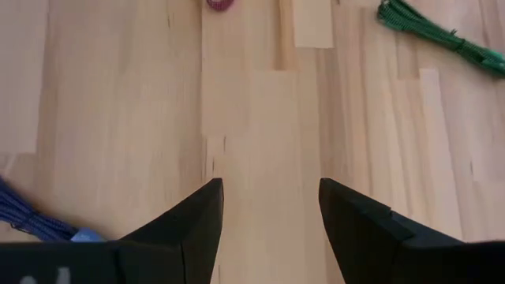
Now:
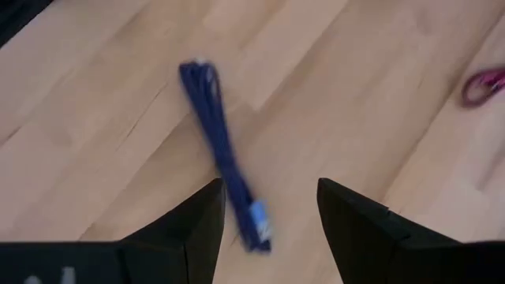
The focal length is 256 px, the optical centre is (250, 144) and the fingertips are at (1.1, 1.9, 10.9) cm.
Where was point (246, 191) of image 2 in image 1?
[64, 227]
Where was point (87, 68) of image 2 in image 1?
out of view
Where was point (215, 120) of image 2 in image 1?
out of view
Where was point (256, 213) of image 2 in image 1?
[80, 240]
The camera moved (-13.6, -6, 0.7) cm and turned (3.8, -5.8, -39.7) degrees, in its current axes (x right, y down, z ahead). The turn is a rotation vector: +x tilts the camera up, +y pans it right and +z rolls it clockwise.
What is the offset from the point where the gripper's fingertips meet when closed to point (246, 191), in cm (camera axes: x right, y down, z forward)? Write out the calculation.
Same point in image 1: (64, 227)
Lens distortion: small
With the camera's turn undone = (64, 227) rotated by (-3.8, 5.8, 39.7) degrees = (84, 116)
Disparity in x = 84 - 246 = -162 px
Pixels from centre = 84 - 250 = -166 px
Depth = (focal length × move right - pixels from centre × move ahead) / disparity = (256 × (-13.6) - (-166) × 0.7) / (-162) = (-3481.6 - (-116.2)) / (-162) = -3365.4 / (-162) = 20.8 cm
Right of the camera = (x - centre x) × depth / focal length = (246 - 250) × 20.8 / 256 = -0.3 cm
Down from the camera = (y - centre y) × depth / focal length = (191 - 144) × 20.8 / 256 = 3.8 cm
From the fingertips = (right, down, depth) - fingertips = (-0.3, 3.8, 20.8) - (1.1, 1.9, 10.9) = (-1.4, 1.9, 9.9) cm
If I closed now, would that point be between the fingertips? no
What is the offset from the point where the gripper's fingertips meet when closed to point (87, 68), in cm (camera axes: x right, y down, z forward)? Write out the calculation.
Same point in image 1: out of view, so can't triangulate
Depth ≈ 21.0 cm
Right of the camera = (x - centre x) × depth / focal length = (87 - 250) × 21.0 / 256 = -13.4 cm
Down from the camera = (y - centre y) × depth / focal length = (68 - 144) × 21.0 / 256 = -6.2 cm
From the fingertips = (right, down, depth) - fingertips = (-13.4, -6.2, 21.0) - (1.1, 1.9, 10.9) = (-14.5, -8.1, 10.1) cm
If I closed now, would that point be between the fingertips? no
